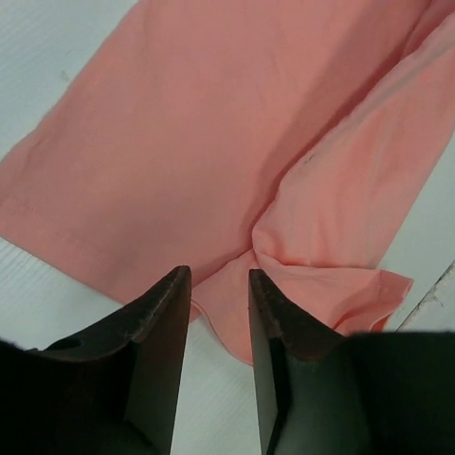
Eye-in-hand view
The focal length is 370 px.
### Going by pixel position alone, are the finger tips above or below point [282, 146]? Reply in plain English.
The finger tips appear below point [282, 146] in the shot.

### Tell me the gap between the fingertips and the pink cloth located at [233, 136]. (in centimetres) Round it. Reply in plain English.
The pink cloth lies roughly 16 cm from the fingertips.

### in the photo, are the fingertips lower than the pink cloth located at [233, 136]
Yes.

